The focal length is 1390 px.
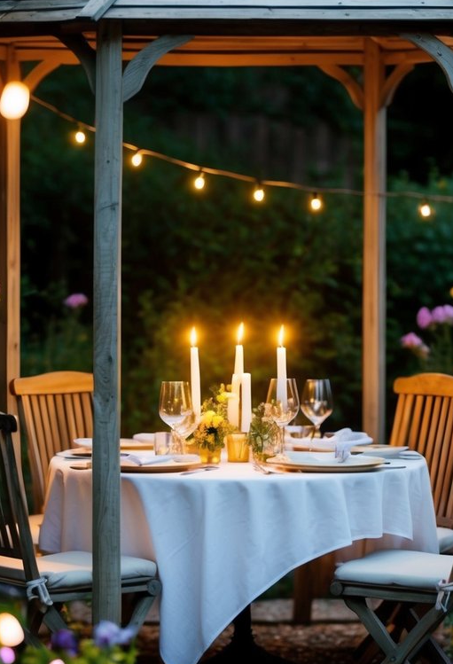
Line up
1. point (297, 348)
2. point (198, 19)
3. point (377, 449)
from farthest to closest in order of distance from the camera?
point (297, 348), point (377, 449), point (198, 19)

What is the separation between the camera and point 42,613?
538 centimetres

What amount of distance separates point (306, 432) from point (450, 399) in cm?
86

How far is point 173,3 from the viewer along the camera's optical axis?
5.24 metres

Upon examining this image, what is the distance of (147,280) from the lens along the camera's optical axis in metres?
9.78

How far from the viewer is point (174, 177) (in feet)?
32.5

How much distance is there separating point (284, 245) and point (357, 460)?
3755 millimetres

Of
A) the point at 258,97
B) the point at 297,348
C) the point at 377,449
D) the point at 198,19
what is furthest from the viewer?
the point at 258,97

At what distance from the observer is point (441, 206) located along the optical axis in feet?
30.7

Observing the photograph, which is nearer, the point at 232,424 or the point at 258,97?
the point at 232,424

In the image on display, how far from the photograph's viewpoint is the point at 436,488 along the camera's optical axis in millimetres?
6784

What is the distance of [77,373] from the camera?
699 cm

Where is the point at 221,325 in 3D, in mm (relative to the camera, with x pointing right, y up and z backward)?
(-35, 42, -9230)

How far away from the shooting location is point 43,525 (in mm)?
5974

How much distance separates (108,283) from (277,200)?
4.26 m

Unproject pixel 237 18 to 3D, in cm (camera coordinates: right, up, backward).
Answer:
(4, 119, -522)

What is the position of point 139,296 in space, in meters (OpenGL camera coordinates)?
(-0.59, 0.24, -9.50)

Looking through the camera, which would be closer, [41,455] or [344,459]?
[344,459]

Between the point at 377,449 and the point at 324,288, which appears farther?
the point at 324,288

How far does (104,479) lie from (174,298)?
14.0 feet

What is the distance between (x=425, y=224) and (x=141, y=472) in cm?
424

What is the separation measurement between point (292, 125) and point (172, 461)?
272 inches

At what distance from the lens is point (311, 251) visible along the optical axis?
9239mm
